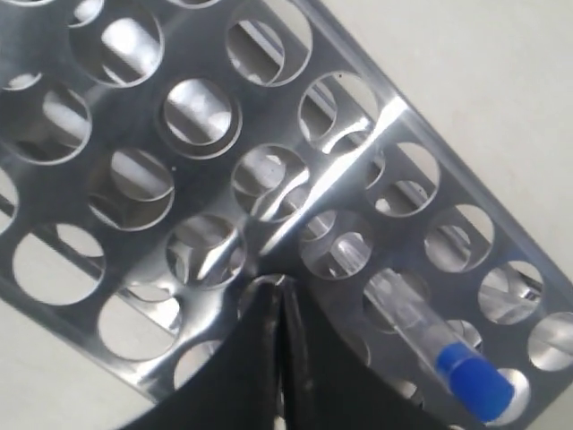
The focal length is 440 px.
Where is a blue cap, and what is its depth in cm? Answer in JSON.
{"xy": [476, 382], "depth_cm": 10.3}
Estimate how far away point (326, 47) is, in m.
0.113
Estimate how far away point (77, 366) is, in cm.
20.6
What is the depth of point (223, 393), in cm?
6.8
